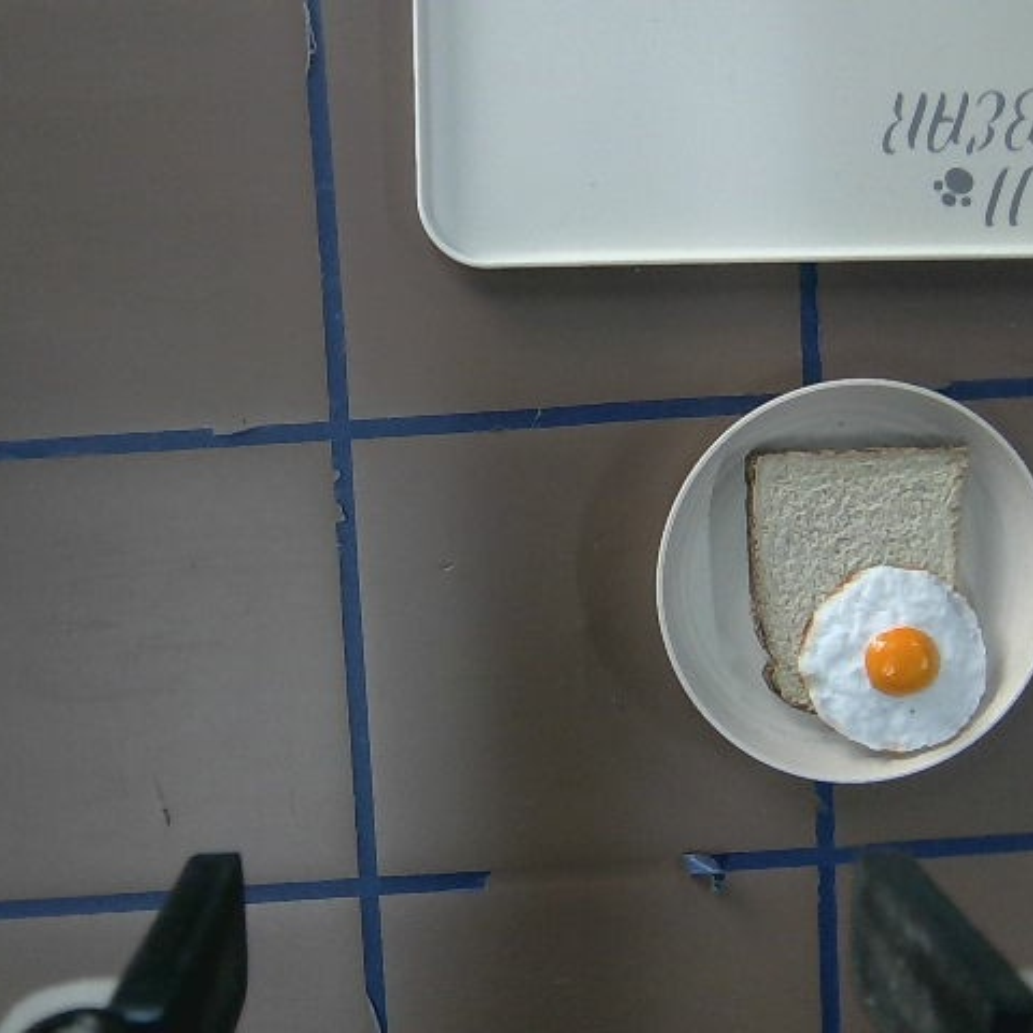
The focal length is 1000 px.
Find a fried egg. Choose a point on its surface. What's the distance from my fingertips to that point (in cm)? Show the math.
Where the fingertips would meet: pixel (539, 878), depth ≈ 16.0 cm
Fried egg: pixel (894, 655), depth ≈ 48.4 cm
Forward = object depth - fingertip depth = 48.4 - 16.0 = 32.4 cm
Right of the fingertips ≈ 19.7 cm
Down from the fingertips ≈ 0.8 cm
Straight-line distance = sqrt(forward^2 + right^2 + down^2) = sqrt(32.4^2 + 19.7^2 + 0.8^2) = 37.9 cm
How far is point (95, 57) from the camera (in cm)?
49.5
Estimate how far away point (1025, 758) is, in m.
0.525
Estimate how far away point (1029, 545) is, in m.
0.496
